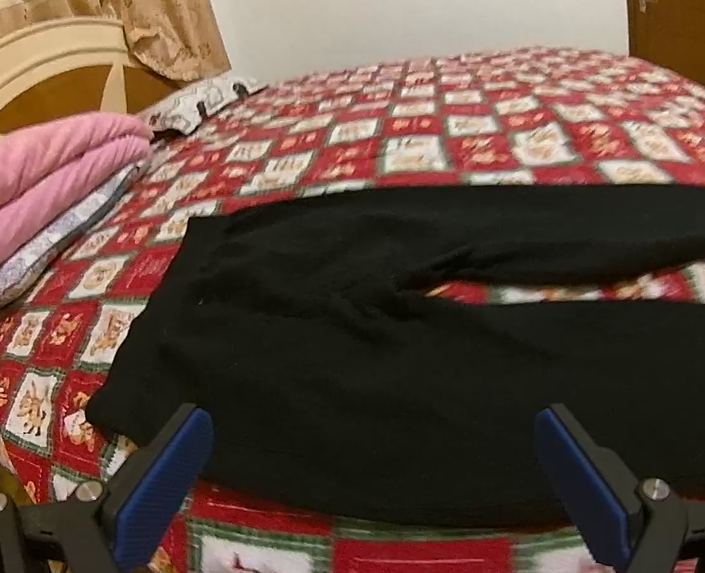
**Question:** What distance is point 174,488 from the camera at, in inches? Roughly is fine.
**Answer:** 3

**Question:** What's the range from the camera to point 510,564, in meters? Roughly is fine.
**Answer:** 0.15

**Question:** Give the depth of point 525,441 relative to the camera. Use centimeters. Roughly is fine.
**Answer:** 18

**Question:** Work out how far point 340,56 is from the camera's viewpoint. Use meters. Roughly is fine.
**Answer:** 2.03

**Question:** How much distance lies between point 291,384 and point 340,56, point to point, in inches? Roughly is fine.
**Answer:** 91

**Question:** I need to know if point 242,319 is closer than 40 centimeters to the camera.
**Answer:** Yes.

